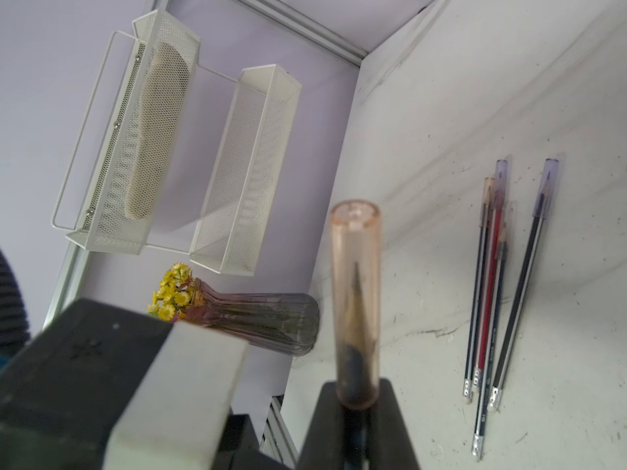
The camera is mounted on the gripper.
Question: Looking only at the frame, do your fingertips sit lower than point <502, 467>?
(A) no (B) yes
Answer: A

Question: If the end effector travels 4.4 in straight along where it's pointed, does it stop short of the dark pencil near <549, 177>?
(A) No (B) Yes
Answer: B

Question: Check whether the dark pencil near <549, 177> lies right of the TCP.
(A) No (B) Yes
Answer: B

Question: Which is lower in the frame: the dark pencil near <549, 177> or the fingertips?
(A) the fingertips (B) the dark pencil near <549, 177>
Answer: A

